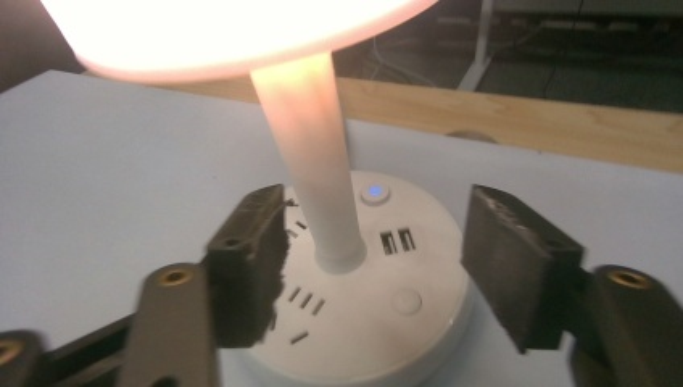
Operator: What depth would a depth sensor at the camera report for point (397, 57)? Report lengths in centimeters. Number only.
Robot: 168.5
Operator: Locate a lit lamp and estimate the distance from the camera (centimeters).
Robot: (331, 162), 11.5 cm
